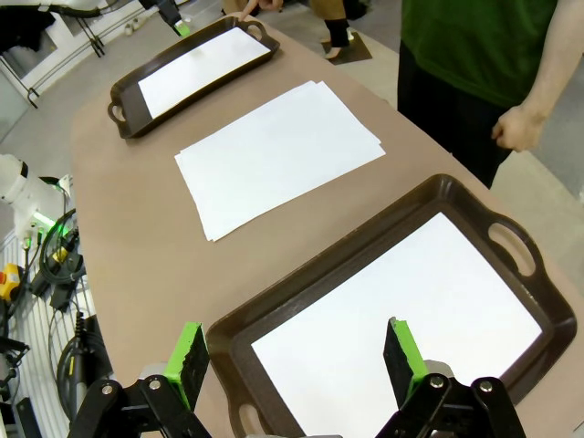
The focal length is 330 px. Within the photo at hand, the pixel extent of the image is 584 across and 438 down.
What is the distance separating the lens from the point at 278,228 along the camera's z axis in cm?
45.5

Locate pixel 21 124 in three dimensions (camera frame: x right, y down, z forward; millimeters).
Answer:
(-3549, -1362, 3094)

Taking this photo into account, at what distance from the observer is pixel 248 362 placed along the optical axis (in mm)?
369

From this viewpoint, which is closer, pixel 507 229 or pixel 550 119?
pixel 507 229

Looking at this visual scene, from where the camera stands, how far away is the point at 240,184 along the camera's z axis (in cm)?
50.5

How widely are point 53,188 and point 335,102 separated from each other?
78.7 centimetres

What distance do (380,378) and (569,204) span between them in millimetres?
1509

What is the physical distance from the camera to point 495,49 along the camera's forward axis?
0.45m

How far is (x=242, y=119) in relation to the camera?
0.58 meters

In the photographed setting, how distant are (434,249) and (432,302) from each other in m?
0.07

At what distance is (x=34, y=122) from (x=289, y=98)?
4.04m

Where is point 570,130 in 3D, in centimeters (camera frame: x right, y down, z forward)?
(159.4, -56.1, 134.3)

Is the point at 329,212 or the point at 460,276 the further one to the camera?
the point at 329,212

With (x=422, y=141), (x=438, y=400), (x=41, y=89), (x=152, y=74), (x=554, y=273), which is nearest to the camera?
(x=438, y=400)

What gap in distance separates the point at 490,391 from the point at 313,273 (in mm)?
317

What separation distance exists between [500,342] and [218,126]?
22.26 inches

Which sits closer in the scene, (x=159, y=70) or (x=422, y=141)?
(x=422, y=141)

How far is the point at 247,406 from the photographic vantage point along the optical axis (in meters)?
0.34

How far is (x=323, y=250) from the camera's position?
0.42 m

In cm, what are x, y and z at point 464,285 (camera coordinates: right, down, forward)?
(20.6, 6.8, 35.5)

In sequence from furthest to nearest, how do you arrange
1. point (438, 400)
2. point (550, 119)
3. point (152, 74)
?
point (550, 119)
point (152, 74)
point (438, 400)

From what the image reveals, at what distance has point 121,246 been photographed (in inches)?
19.89

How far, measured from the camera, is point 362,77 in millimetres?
1777
